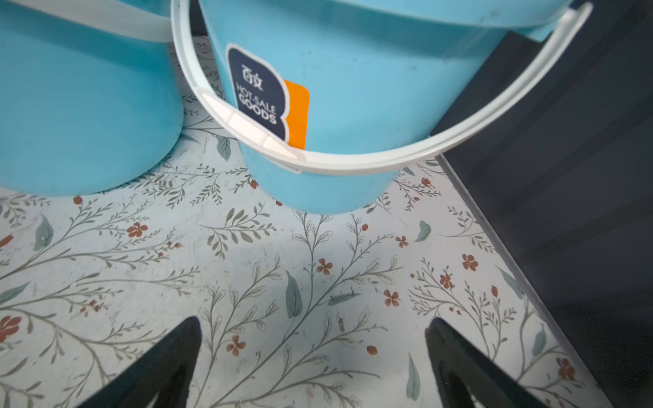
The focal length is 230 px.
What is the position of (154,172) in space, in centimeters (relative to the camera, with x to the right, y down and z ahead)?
(-16.6, -2.7, 23.4)

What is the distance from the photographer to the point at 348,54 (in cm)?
9.5

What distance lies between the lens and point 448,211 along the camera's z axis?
10.64 inches

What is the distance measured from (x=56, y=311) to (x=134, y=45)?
7.26 inches

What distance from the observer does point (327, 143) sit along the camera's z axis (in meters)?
0.14

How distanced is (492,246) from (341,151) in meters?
0.23

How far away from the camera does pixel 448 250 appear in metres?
0.24

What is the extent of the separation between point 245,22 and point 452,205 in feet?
0.90

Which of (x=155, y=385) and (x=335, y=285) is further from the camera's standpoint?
(x=335, y=285)

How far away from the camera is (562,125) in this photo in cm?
22.4

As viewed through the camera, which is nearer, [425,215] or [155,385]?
[155,385]

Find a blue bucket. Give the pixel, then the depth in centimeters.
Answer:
(88,105), 15.6 centimeters

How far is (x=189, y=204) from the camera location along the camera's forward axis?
221 mm

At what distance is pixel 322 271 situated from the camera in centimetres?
20.7

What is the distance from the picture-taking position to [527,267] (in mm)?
255

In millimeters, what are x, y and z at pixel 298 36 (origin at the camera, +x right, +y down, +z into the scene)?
(-8, -63, 94)

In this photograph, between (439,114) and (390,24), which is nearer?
(390,24)

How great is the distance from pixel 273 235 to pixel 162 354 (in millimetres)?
149
